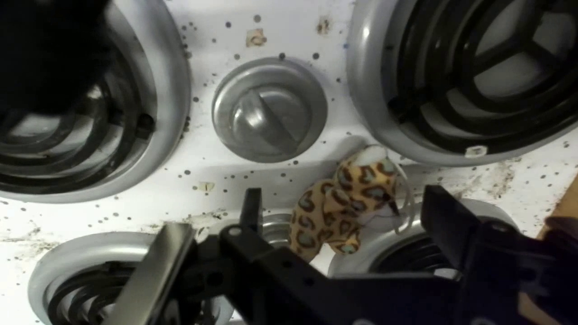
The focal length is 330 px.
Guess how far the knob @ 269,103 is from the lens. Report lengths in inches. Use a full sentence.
The depth of the knob @ 269,103 is 5.6 inches.
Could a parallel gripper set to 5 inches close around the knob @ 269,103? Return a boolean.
True
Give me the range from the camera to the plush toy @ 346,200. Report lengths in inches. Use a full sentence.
In camera coordinates, the plush toy @ 346,200 has a depth of 5.9 inches.
